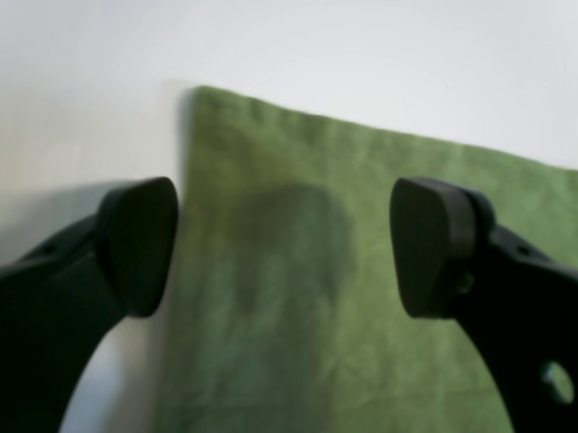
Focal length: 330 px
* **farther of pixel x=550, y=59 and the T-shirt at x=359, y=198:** pixel x=550, y=59
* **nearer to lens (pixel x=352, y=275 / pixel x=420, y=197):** pixel x=420, y=197
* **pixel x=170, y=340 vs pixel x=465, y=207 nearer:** pixel x=465, y=207
